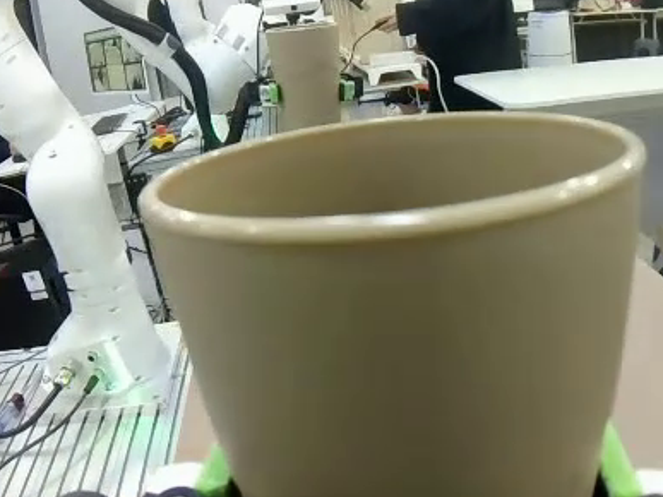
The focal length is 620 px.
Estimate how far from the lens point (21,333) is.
89.1 inches
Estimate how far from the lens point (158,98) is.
130.1 inches
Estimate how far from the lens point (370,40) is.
97.4 inches
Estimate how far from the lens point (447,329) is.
2.4 inches
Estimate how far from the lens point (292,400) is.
2.8 inches
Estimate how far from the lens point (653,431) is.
19.0 inches
